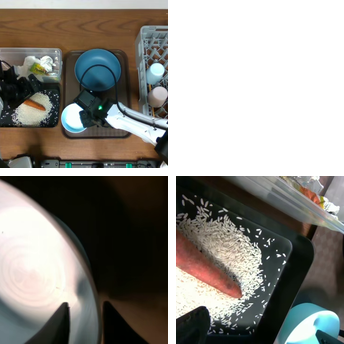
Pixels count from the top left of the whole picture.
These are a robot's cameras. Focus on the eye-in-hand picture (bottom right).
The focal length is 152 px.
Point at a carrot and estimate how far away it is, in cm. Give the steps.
Location: (184, 252)
Edge pixels: (179, 267), (195, 246)
Size in pixels = sqrt((195 - 179)^2 + (267 - 246)^2) = 26 px
True size ≈ 2.5 cm
Depth = focal length * true size / size in pixels = 152 * 2.5 / 26 = 14.6 cm
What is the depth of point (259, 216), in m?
0.180
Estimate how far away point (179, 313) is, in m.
0.181
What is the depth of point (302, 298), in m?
0.272
